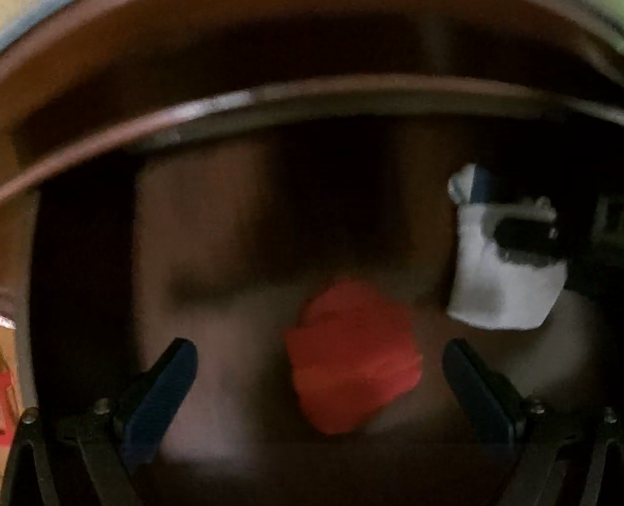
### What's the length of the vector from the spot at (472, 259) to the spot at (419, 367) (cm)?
6.3 centimetres

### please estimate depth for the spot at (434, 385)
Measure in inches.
5.6 inches

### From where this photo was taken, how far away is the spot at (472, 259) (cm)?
14.3 centimetres

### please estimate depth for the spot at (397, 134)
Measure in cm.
18.5 centimetres

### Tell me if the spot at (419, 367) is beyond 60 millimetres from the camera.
Yes

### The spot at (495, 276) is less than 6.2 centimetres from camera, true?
No

